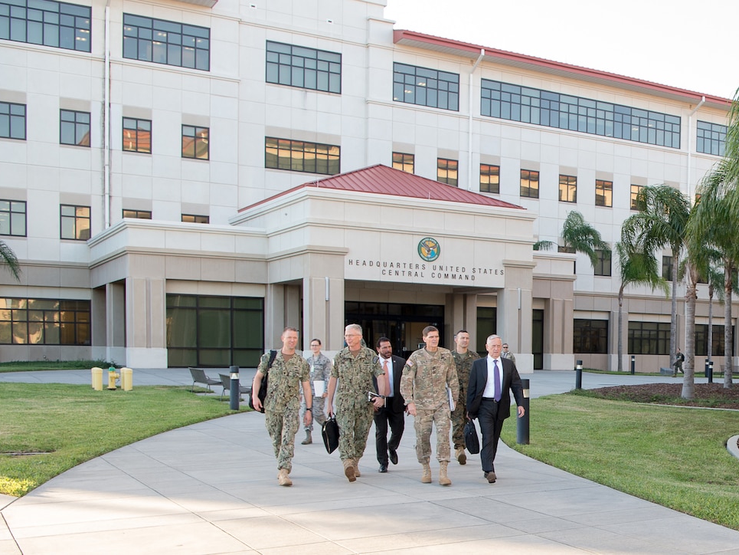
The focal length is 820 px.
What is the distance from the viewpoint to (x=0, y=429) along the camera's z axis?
45.4 ft

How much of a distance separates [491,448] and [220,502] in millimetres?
3366

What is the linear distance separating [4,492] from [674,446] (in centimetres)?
1054

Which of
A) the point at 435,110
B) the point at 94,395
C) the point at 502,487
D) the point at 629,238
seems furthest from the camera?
the point at 435,110

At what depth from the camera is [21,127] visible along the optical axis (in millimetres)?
35110

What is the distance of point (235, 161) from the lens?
126ft

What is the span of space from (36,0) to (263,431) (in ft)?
91.9

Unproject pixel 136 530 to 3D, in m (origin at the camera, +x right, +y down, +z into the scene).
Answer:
(-2.06, 2.23, 7.31)

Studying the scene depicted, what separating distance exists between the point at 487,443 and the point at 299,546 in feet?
12.5

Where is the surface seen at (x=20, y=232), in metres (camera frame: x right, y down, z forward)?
(-14.86, -1.91, 35.20)

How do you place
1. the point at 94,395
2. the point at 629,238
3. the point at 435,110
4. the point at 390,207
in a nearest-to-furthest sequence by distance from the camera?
the point at 94,395 < the point at 629,238 < the point at 390,207 < the point at 435,110

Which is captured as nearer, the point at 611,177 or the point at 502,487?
the point at 502,487

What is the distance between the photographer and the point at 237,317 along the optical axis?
34.0 m

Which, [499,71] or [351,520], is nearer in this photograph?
[351,520]

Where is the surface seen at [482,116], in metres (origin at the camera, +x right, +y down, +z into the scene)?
(6.09, -8.68, 44.42)

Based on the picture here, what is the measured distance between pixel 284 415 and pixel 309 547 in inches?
117

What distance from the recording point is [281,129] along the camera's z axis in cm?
3978

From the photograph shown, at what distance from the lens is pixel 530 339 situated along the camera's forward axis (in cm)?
3491

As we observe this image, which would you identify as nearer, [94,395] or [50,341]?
[94,395]

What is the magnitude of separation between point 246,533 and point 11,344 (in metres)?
31.1

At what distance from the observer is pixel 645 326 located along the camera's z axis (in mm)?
49404

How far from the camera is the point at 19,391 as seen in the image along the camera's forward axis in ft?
69.8

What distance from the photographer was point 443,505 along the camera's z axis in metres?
8.55
